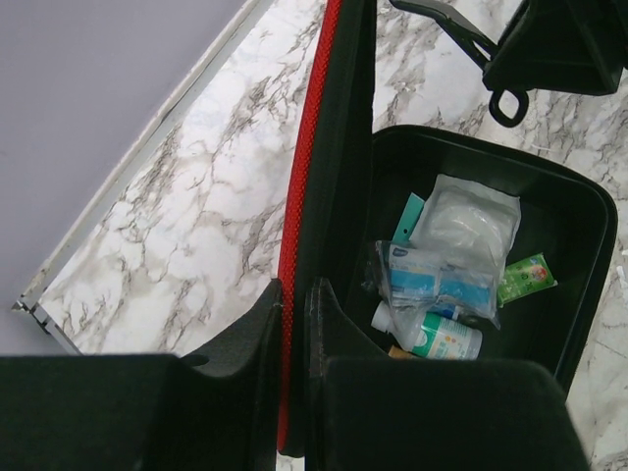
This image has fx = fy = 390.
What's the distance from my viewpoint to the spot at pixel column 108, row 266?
50.8 cm.

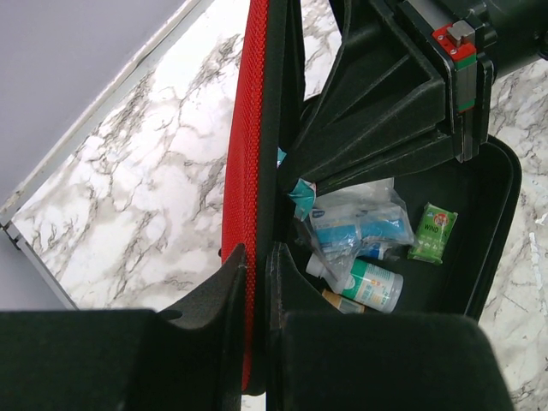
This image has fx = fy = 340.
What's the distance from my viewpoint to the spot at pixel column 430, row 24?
13.1 cm.

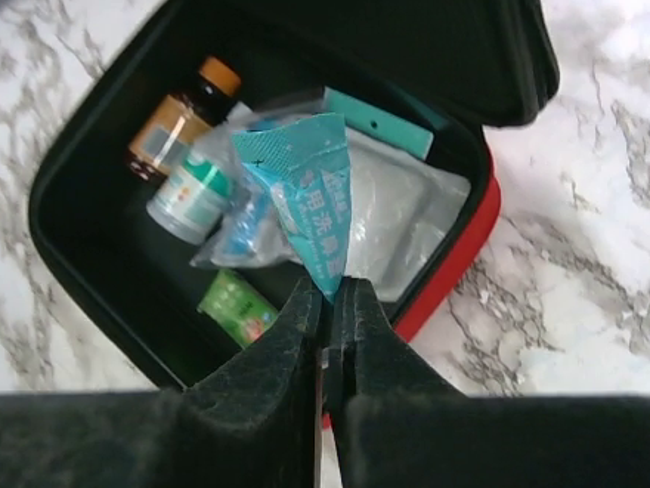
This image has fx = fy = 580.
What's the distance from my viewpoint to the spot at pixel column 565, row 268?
36.1 cm.

